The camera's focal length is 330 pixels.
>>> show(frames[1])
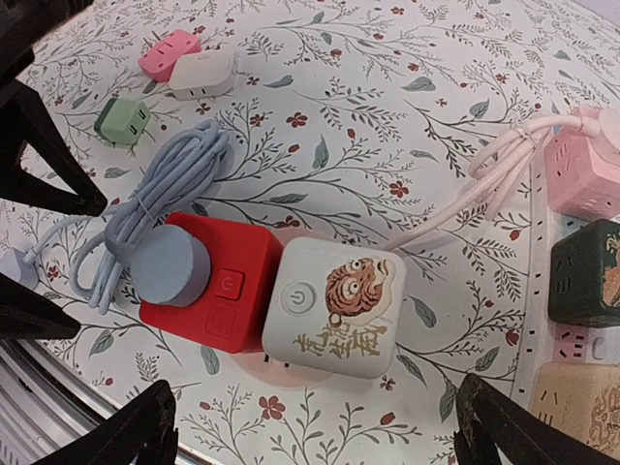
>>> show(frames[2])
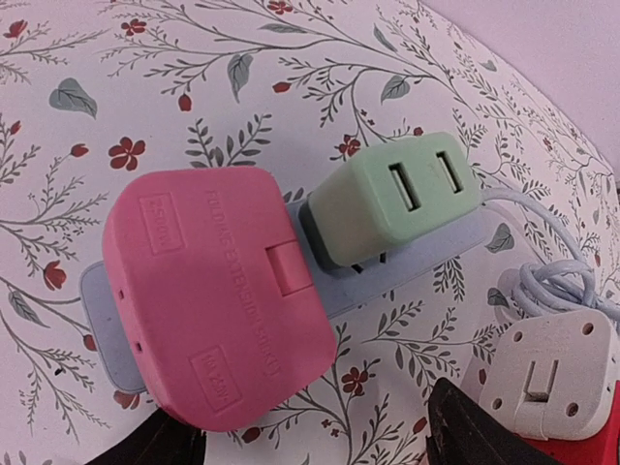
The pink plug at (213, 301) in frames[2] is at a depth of 3 in.
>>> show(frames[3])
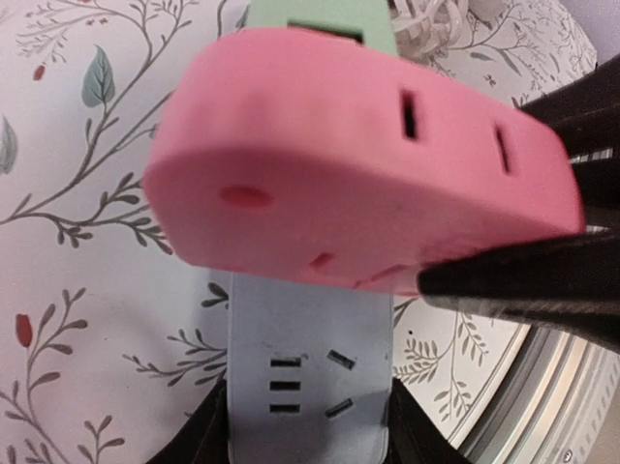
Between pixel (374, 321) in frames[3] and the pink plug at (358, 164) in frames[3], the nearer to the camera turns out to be the pink plug at (358, 164) in frames[3].
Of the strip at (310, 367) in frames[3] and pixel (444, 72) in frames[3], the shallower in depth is the strip at (310, 367) in frames[3].
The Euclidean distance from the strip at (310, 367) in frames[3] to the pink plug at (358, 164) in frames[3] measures 3 in.
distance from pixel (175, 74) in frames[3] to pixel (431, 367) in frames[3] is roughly 6 in
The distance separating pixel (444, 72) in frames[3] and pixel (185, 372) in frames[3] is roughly 8 in.
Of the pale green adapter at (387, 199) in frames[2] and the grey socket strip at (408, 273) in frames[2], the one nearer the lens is the pale green adapter.
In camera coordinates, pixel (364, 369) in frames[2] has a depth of 6 in.
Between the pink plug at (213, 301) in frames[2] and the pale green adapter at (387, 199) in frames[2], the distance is 2 in.
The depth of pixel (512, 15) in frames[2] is 8 in.
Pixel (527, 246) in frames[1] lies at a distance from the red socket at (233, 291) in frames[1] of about 9 in.
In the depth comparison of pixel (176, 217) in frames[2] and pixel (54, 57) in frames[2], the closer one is pixel (176, 217) in frames[2].
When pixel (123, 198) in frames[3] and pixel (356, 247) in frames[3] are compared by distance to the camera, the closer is pixel (356, 247) in frames[3].
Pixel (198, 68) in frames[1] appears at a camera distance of 11 in.
